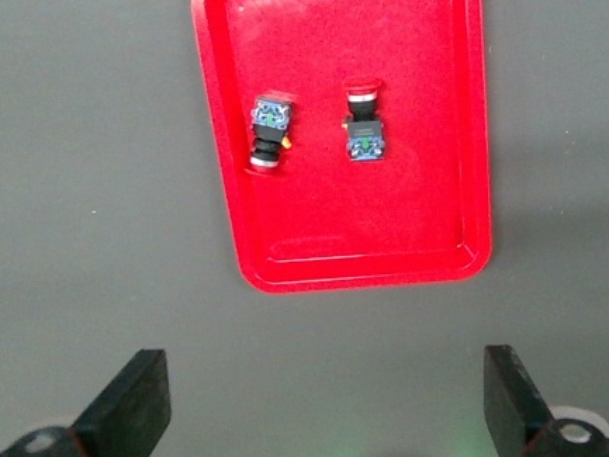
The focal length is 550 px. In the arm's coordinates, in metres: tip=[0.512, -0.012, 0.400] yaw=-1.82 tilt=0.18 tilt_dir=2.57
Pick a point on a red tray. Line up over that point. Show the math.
Red tray: pixel (297, 27)
Where the gripper would land: (374, 141)
Offset right in the image ≈ -0.073 m
Offset up in the image ≈ 0.109 m
Image right, in the arm's axes = (cos(yaw), sin(yaw)) = (cos(-1.82), sin(-1.82)) = (-0.247, -0.969)
Image up, in the arm's axes = (-sin(yaw), cos(yaw)) = (0.969, -0.247)
Move = offset right × image right + offset up × image up = -0.073 × (-0.247, -0.969) + 0.109 × (0.969, -0.247) = (0.124, 0.044) m
Goal = tip + move = (0.512, -0.012) + (0.124, 0.044) = (0.636, 0.032) m
Distance to move = √(0.124² + 0.044²) = 0.132 m
Lined up already (within 0.02 m)? 0.132 ≥ 0.02, so no
